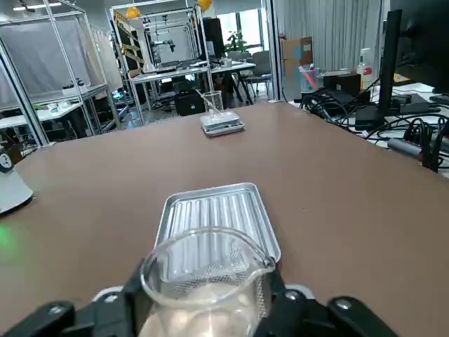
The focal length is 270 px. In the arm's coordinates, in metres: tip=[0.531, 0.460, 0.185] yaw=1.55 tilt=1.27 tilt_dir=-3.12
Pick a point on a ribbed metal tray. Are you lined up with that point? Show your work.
Ribbed metal tray: pixel (231, 206)
Going straight down, the gripper lands at: (214, 281)
Gap right in the image: about -0.003 m
Gap up in the image: about 0.345 m
Image right, in the arm's axes = (cos(yaw), sin(yaw)) = (cos(1.55), sin(1.55)) = (0.021, 1.000)
Image up, in the arm's axes = (-sin(yaw), cos(yaw)) = (-1.000, 0.021)
Move = gap right * image right + gap up * image up = -0.003 * (0.021, 1.000) + 0.345 * (-1.000, 0.021) = (-0.345, 0.004) m
Goal = tip + move = (0.531, 0.460) + (-0.345, 0.004) = (0.186, 0.464) m
Distance to move = sqrt((-0.345)^2 + 0.004^2) = 0.345 m
Lined up (within 0.02 m)? 0.345 >= 0.02, so no
